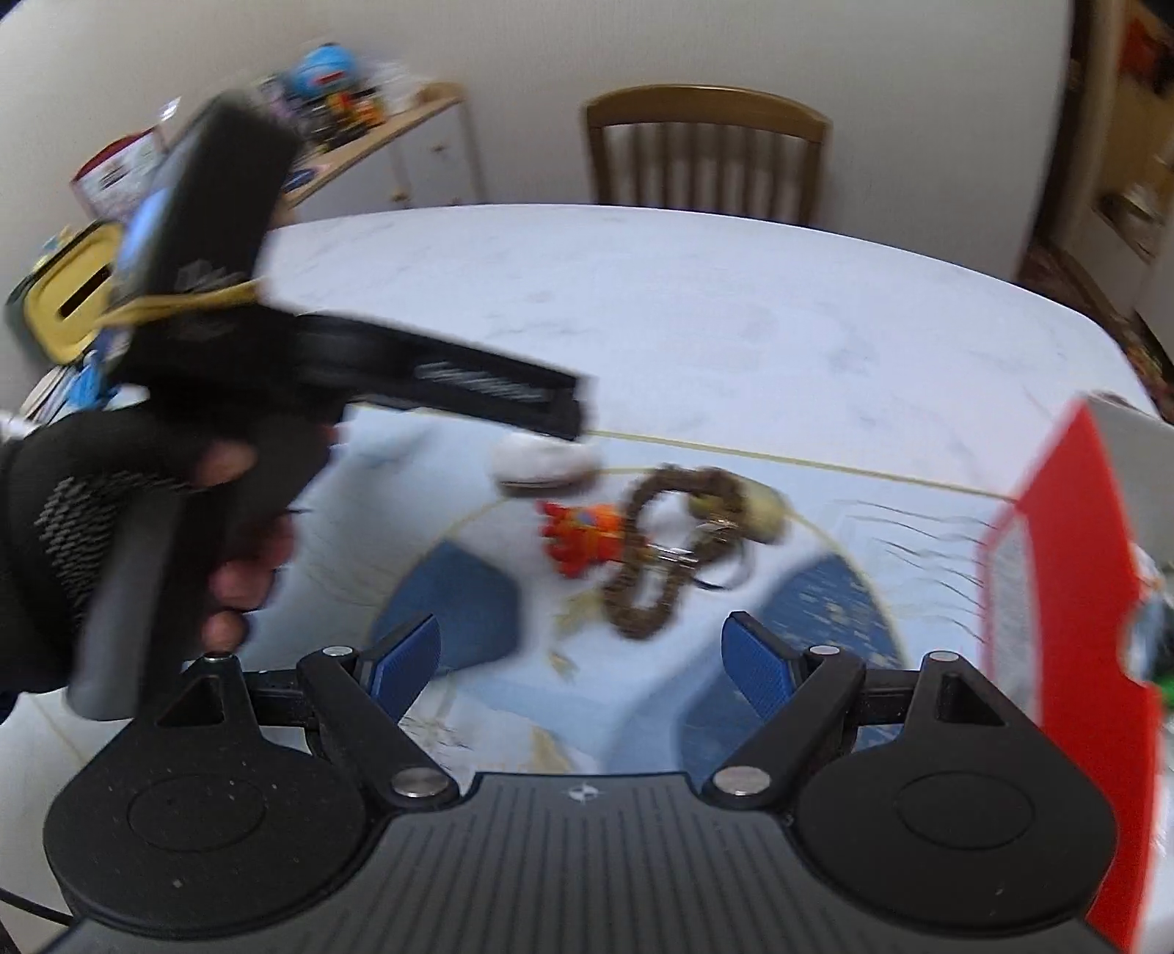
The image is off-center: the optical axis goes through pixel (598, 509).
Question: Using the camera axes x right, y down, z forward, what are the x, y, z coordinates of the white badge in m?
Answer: -0.018, -0.013, 0.265

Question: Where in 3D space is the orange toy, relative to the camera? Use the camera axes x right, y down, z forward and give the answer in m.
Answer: 0.003, 0.022, 0.249

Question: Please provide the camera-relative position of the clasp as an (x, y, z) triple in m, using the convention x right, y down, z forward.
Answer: 0.037, 0.029, 0.246

